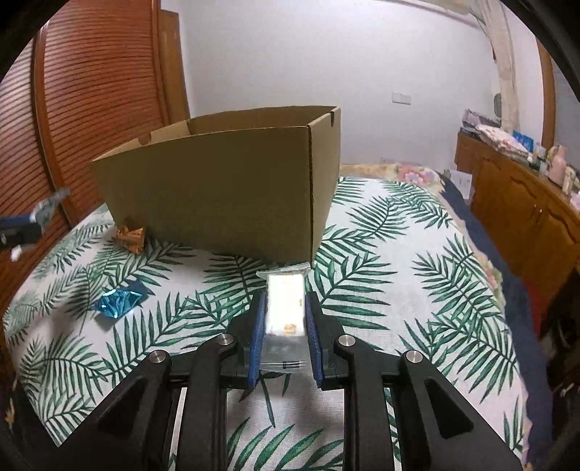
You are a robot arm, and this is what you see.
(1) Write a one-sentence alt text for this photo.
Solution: A black gripper reaches over a leaf-patterned cloth with a large open box and a few small crumpled wrappers on it.
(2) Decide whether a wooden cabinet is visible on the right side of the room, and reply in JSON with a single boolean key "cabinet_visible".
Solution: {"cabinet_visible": true}
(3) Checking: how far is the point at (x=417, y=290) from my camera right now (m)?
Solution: Looks like 0.168 meters.
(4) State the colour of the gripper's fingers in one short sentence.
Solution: The gripper's fingers are black.
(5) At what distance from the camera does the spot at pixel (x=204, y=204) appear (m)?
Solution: Roughly 0.190 meters.
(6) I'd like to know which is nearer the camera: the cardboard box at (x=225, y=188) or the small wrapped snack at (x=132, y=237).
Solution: Pretty sure it's the cardboard box.
